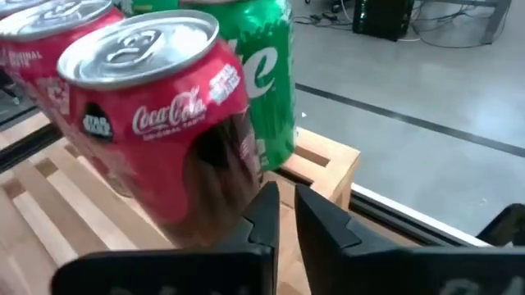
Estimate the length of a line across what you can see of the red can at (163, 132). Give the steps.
Actual span ≈ 5.3 cm
Edges: (103, 151), (248, 106)
Span in the image = √((248 - 103)² + (151 - 106)²) = 152 px
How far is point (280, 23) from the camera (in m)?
0.13
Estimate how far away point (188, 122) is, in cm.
8.4
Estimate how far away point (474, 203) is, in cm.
125.4
